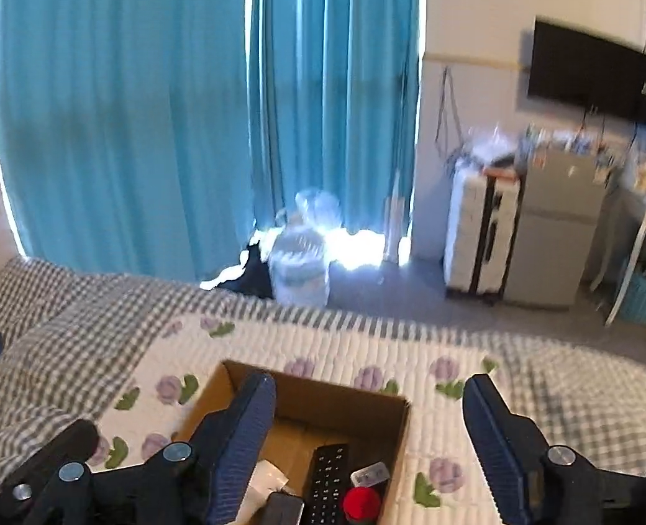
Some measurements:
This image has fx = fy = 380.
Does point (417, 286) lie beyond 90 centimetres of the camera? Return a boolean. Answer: True
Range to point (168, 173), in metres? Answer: 1.437 metres.
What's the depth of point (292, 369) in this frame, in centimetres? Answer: 51.3 centimetres.
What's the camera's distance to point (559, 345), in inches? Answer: 20.4 inches.
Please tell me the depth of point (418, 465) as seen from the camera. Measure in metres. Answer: 0.389 metres.
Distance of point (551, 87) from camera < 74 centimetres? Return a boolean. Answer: False
